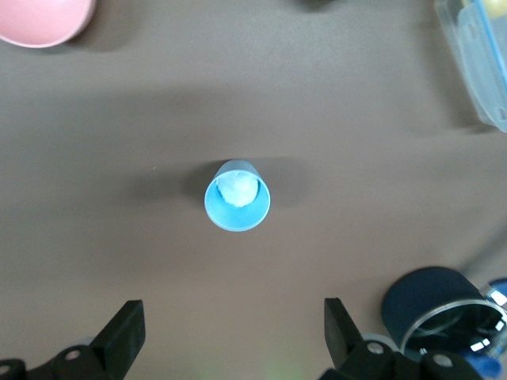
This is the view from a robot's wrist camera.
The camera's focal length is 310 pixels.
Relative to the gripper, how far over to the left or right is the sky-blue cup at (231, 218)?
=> Left: 1.7 cm
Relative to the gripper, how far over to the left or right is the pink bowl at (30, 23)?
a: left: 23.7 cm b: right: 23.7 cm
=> a
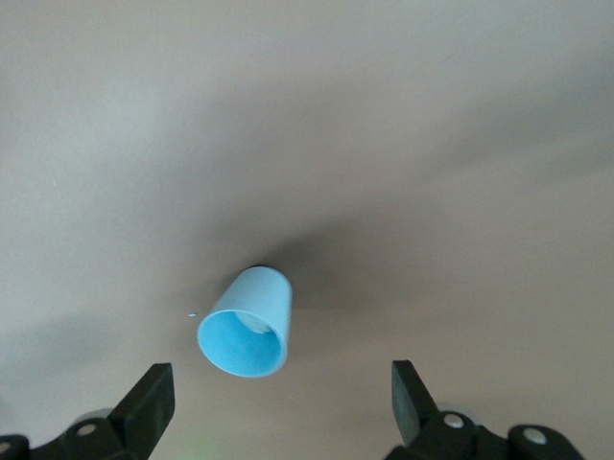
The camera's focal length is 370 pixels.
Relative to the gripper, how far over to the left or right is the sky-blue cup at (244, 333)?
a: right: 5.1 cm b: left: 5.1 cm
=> b
